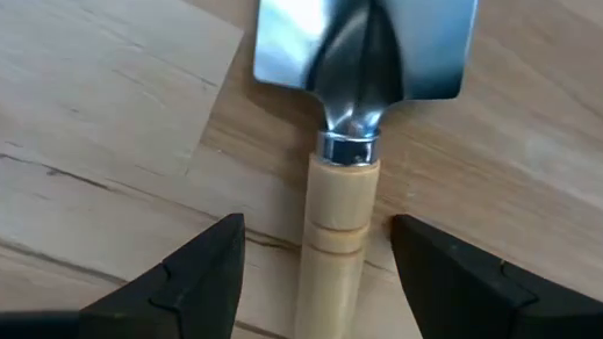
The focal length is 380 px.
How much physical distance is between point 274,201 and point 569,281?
8.9 cm

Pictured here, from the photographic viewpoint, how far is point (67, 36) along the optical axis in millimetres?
80

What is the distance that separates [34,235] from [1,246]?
0.040 ft

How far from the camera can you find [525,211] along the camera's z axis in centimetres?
9.9

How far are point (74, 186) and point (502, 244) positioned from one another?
0.116m

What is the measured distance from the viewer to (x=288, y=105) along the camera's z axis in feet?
0.286

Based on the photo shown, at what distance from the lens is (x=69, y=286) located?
4.50 inches

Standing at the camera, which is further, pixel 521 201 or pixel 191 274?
pixel 521 201

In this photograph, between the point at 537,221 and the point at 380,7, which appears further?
the point at 537,221

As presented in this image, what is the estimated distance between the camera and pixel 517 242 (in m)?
0.104

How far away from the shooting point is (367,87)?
0.082 meters

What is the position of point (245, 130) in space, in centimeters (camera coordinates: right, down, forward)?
(-1.3, -0.9, 9.0)

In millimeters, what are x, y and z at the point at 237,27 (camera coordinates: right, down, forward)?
(-14, -30, 79)

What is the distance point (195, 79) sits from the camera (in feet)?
0.277

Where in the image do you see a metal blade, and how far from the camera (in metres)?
(370, 23), 0.078 metres

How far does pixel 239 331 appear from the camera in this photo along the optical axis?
12.2 centimetres

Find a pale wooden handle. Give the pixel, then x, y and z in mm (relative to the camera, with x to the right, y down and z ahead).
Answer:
(332, 267), at (8, 25, 96)

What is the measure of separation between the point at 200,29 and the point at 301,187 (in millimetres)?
45
